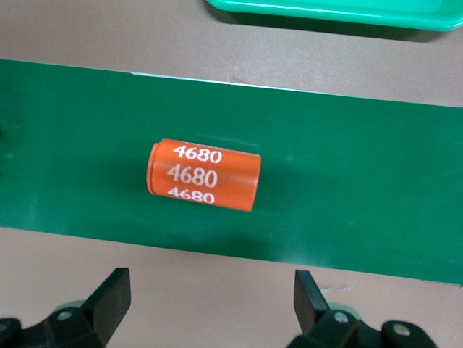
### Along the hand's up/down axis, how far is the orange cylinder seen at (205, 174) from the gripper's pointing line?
Up by 5.7 centimetres.

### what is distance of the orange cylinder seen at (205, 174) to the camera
18.8 centimetres.

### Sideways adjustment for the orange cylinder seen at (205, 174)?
Left by 0.8 centimetres.

